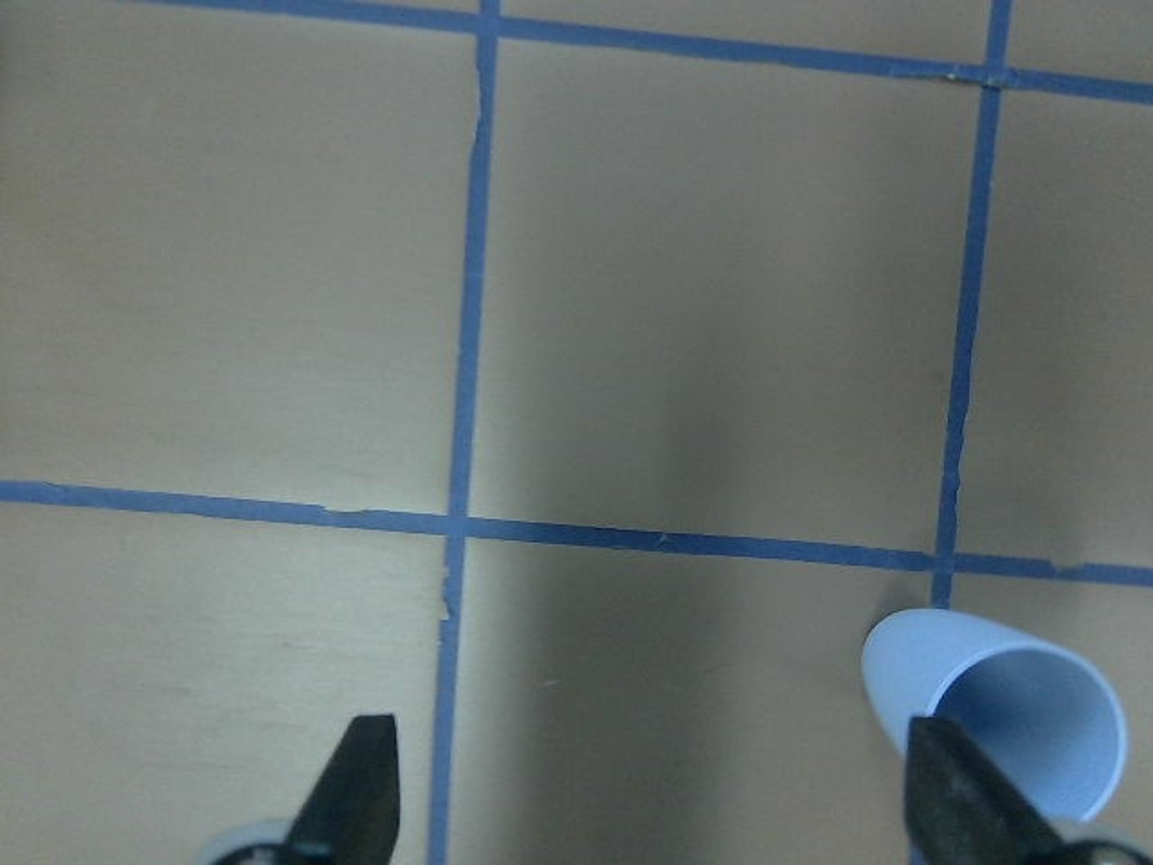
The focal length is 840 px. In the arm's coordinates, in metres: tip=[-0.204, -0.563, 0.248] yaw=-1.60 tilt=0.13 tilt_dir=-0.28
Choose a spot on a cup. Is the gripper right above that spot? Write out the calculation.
Cup: pixel (982, 685)
Where the gripper would land: (595, 558)
Gap right in the picture: about 0.185 m
Gap up in the picture: about -0.064 m
Picture right, in the arm's axes = (cos(yaw), sin(yaw)) = (cos(-1.60), sin(-1.60)) = (-0.029, -1.000)
Picture up, in the arm's axes = (-sin(yaw), cos(yaw)) = (1.000, -0.029)
Move = gap right * picture right + gap up * picture up = 0.185 * (-0.029, -1.000) + (-0.064) * (1.000, -0.029) = (-0.069, -0.183) m
New position = tip + move = (-0.204, -0.563) + (-0.069, -0.183) = (-0.273, -0.746) m
Length of the move = sqrt((-0.069)^2 + (-0.183)^2) = 0.196 m
Lined up (within 0.02 m)? 0.196 >= 0.02, so no
